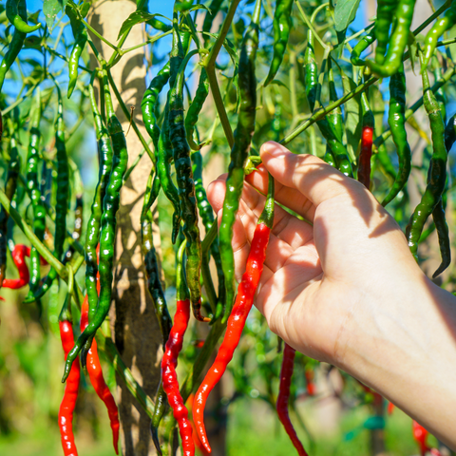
The ripening chili pepper at (107, 224) and the red chili pepper at (237, 313) sit about 8.4 cm from each other.
Pixel (129, 85) and pixel (309, 326) sit about 19.6 cm from each other.
Pixel (387, 11) and pixel (284, 384) sit about 23.4 cm from each other.
Comparing the red chili pepper at (237, 313) with pixel (387, 11), the object at greater depth is the red chili pepper at (237, 313).
